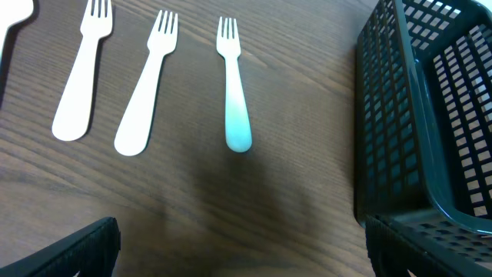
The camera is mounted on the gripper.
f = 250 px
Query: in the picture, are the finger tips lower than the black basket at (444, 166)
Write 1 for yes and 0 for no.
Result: 1
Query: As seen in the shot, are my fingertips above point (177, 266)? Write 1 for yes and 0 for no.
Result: 1
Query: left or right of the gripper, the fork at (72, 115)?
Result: left
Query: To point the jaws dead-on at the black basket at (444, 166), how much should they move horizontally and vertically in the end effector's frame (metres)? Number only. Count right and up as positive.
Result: 0.201, -0.064
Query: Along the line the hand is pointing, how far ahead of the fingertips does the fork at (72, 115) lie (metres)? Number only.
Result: 0.106
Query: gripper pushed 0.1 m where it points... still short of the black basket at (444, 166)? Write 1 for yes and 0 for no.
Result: 1
